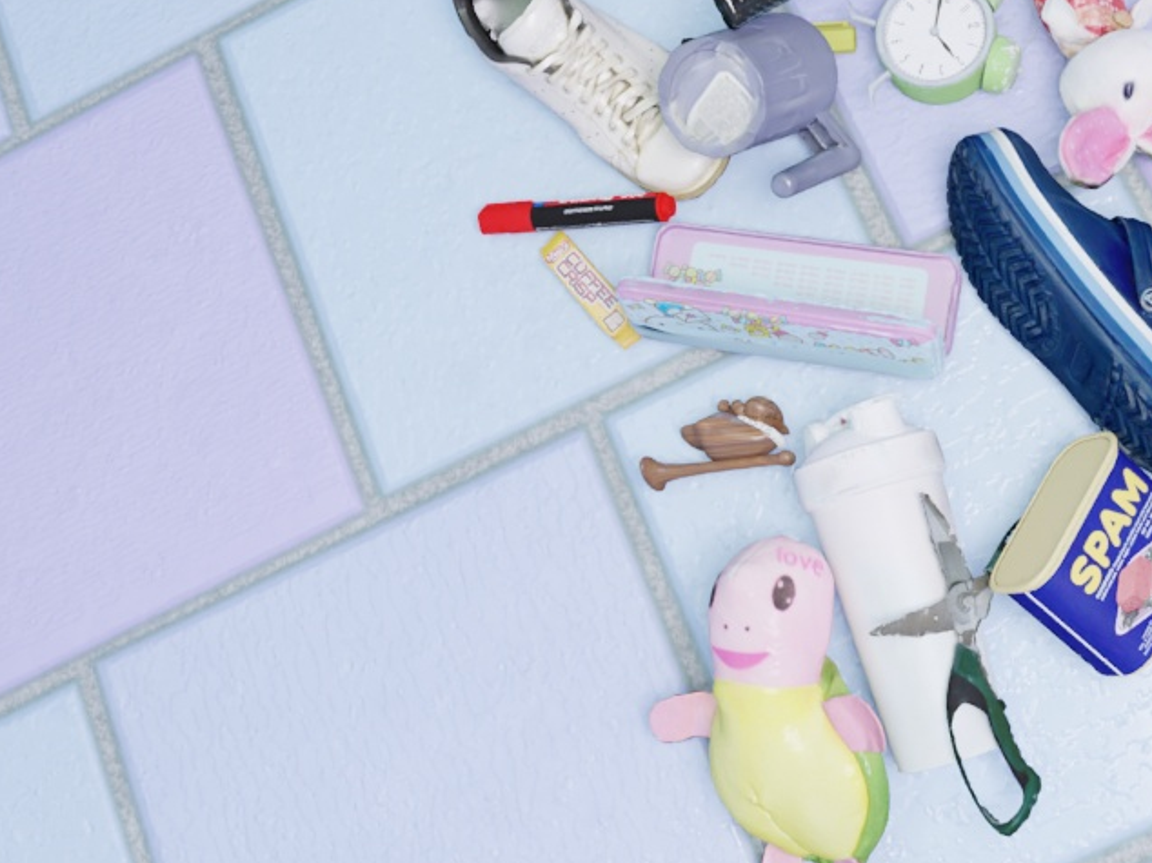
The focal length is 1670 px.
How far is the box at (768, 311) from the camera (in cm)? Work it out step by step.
Opposite edges: (615, 282), (956, 324)
Actual size across the line of sight ≈ 22.2 cm
Size in pixels = √((956 − 615)² + (324 − 282)²) = 344 px
Distance = focal length × actual size ÷ size in pixels = 1670 × 22.2 ÷ 344 = 107.8 cm
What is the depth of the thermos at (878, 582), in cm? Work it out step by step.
Opposite edges: (847, 406), (948, 766)
Actual size across the line of sight ≈ 23.0 cm
Size in pixels = √((948 − 847)² + (766 − 406)²) = 374 px
Distance = focal length × actual size ÷ size in pixels = 1670 × 23.0 ÷ 374 = 102.7 cm
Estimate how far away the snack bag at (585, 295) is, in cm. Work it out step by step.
Opposite edges: (549, 240), (636, 342)
Actual size across the line of sight ≈ 9.2 cm
Size in pixels = √((636 − 549)² + (342 − 240)²) = 134 px
Distance = focal length × actual size ÷ size in pixels = 1670 × 9.2 ÷ 134 = 114.7 cm
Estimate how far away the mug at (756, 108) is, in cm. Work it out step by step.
Opposite edges: (663, 120), (836, 58)
Actual size across the line of sight ≈ 12.0 cm
Size in pixels = √((836 − 663)² + (120 − 58)²) = 184 px
Distance = focal length × actual size ÷ size in pixels = 1670 × 12.0 ÷ 184 = 108.9 cm
